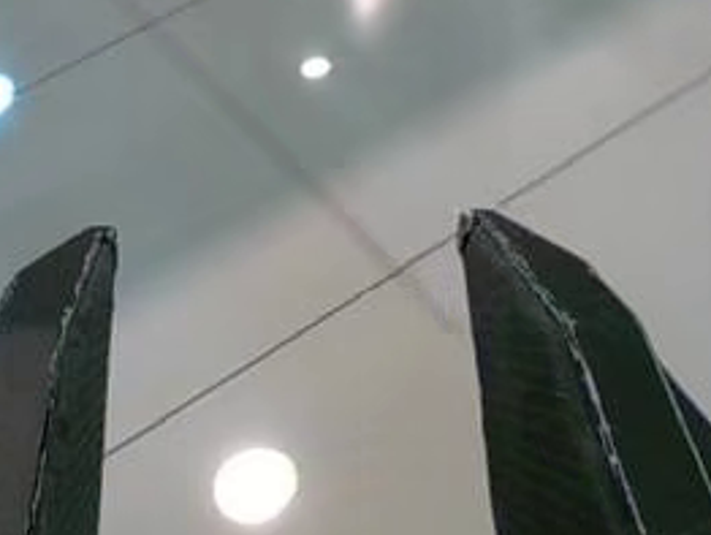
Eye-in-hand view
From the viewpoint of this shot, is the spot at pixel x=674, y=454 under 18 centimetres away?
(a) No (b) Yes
b
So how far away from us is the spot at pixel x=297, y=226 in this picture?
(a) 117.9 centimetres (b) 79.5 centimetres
a
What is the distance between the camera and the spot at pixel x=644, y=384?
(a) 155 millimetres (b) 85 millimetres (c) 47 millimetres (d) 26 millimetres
b
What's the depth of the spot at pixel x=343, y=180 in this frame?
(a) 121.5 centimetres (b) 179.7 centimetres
a
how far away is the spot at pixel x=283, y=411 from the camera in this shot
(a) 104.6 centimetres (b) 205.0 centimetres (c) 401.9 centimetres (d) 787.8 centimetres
a
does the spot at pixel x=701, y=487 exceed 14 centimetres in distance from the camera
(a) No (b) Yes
a
